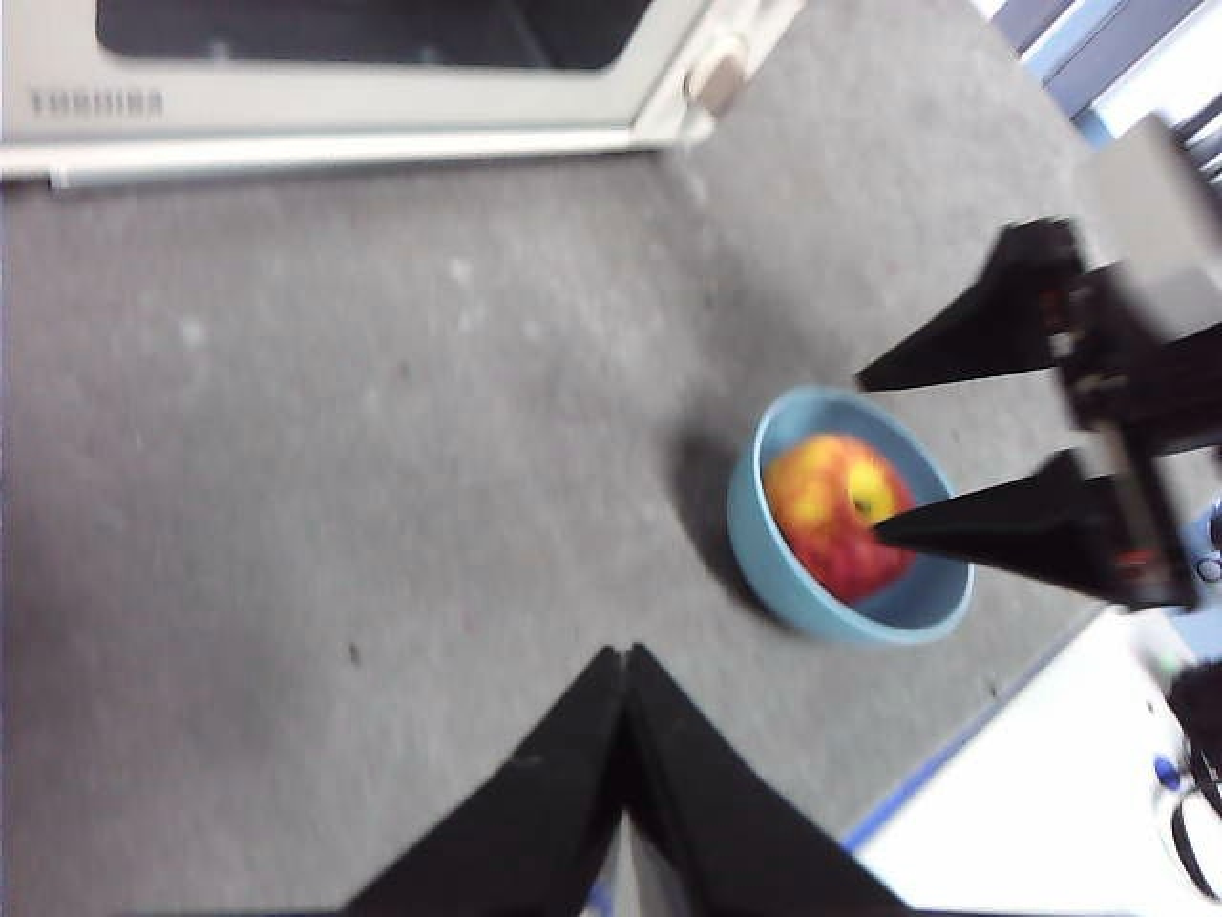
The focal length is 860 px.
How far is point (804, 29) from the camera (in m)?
0.740
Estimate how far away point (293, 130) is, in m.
0.357
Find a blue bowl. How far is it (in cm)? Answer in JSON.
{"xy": [919, 610], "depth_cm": 38.8}
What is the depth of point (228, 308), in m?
0.349
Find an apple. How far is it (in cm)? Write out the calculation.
Pixel: (829, 488)
Opposite edges: (800, 444), (891, 581)
Apparent size = √((891 − 800)² + (581 − 444)²) = 164 px
Real size ≈ 7.2 cm
Distance from the camera = focal length × real size / apparent size = 860 × 7.2 / 164 = 37.8 cm
